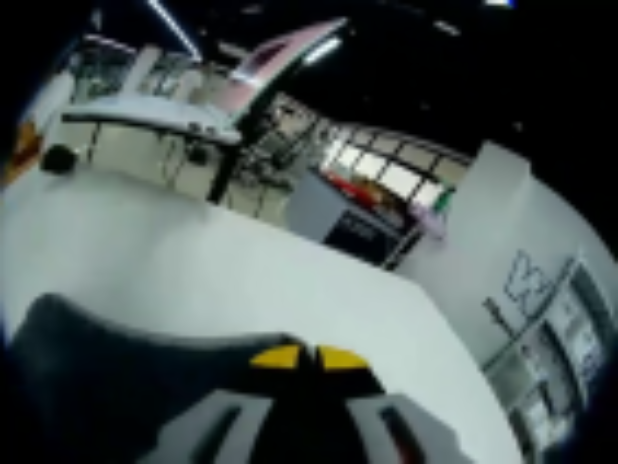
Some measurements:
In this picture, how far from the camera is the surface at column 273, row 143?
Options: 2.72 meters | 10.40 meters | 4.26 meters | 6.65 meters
2.72 meters
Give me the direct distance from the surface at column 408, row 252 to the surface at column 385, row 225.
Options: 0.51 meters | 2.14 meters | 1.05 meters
0.51 meters
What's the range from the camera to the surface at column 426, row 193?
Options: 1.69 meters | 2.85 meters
2.85 meters
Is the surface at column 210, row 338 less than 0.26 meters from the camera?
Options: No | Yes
Yes
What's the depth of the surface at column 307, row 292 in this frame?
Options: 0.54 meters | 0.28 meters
0.28 meters
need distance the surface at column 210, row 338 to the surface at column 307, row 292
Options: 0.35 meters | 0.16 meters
0.16 meters
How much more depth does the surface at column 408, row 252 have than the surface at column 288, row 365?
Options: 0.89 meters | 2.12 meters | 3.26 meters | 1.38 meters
2.12 meters
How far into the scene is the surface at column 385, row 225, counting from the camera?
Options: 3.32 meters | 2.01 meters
2.01 meters
